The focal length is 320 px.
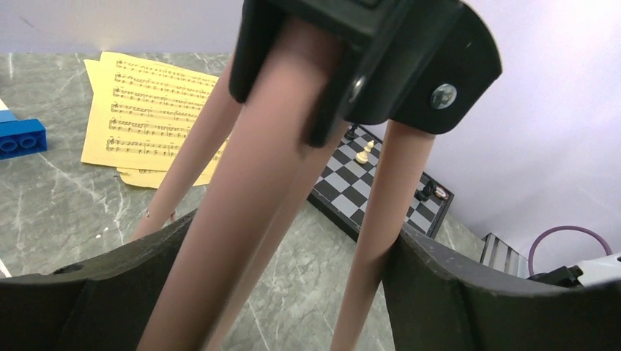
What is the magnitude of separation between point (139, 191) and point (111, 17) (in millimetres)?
341

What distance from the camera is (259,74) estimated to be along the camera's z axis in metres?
0.067

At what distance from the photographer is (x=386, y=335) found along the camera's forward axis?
0.269ft

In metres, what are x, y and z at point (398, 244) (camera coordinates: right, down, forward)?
(0.028, 0.021, 0.100)

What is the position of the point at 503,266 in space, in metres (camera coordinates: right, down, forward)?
(0.360, 0.165, 0.582)

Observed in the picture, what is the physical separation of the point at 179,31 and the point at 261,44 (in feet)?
2.186

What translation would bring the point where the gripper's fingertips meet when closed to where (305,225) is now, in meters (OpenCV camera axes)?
(0.001, 0.050, 0.295)

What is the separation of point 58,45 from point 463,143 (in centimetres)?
72.3

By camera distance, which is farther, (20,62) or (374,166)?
(374,166)

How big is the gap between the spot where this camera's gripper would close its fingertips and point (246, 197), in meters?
0.083

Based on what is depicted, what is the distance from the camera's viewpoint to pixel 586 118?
50.7cm

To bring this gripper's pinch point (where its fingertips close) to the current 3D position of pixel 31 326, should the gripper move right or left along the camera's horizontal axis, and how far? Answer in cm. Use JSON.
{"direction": "left", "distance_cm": 3.0}

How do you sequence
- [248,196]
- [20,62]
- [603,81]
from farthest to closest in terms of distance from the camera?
[603,81] → [20,62] → [248,196]

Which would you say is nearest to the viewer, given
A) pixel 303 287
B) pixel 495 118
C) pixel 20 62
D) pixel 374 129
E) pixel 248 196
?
pixel 248 196

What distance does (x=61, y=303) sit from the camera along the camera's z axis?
1.78 inches

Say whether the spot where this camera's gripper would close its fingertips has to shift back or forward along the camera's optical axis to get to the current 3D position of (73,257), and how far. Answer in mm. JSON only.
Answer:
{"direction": "forward", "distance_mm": 138}

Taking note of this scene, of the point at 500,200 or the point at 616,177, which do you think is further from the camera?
the point at 500,200

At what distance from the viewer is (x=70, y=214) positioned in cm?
31.4

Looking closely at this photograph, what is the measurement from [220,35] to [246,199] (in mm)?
736

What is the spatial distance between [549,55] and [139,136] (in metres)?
0.644

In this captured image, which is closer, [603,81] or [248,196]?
[248,196]

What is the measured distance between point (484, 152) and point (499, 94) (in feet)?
0.363

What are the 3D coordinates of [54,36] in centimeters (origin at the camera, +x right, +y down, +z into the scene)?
(-38.7, -21.5, 47.4)

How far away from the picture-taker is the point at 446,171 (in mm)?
664

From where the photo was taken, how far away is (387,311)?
0.265 feet

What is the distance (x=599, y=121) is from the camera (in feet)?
1.638

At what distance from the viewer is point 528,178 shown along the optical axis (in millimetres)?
581
